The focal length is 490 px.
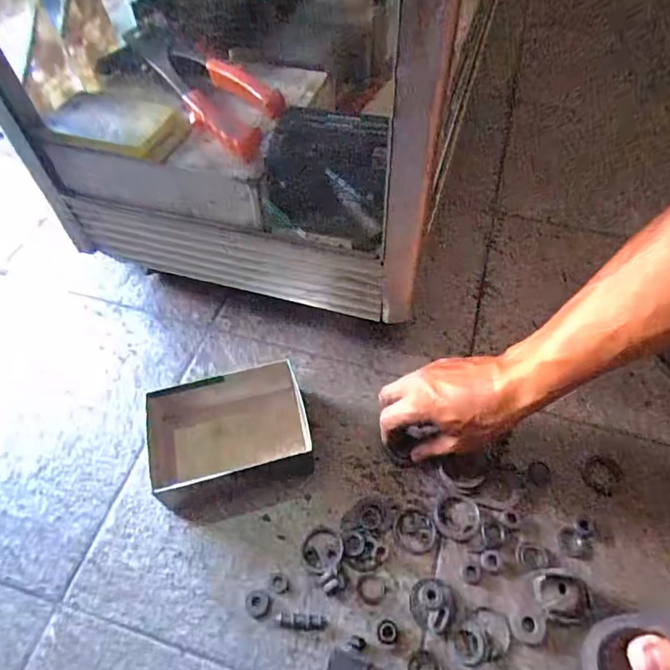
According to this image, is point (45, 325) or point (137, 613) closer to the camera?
point (137, 613)

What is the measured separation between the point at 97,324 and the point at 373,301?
0.332 m

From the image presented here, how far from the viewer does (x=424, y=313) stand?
1.888 ft

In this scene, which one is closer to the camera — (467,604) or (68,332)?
(467,604)

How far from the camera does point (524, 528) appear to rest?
43.6 centimetres

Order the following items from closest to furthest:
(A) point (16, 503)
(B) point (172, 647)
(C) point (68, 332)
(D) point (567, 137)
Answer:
(B) point (172, 647) < (A) point (16, 503) < (C) point (68, 332) < (D) point (567, 137)

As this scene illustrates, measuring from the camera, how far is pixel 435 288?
0.594 m

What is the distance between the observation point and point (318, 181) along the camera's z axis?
409 millimetres

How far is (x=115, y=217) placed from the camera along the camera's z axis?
1.634 ft

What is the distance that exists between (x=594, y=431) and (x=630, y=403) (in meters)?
0.051

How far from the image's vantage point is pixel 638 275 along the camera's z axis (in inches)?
12.69

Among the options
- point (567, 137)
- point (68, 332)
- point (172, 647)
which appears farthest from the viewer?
point (567, 137)

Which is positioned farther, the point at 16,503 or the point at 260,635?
the point at 16,503

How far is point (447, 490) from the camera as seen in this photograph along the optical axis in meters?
0.457

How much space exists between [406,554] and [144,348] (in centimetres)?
35.4

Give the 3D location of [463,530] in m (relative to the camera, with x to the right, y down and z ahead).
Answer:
(0.115, 0.175, 0.435)

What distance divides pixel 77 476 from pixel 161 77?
15.70 inches

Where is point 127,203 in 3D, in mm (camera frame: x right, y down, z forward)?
(-203, -129, 476)

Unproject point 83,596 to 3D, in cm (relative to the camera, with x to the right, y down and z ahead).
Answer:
(-21.3, 22.1, 41.1)

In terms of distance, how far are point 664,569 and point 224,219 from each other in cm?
49.3

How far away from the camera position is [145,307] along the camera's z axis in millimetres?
589

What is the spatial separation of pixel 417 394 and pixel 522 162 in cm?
44.1

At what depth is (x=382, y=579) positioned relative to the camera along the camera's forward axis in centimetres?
41.9
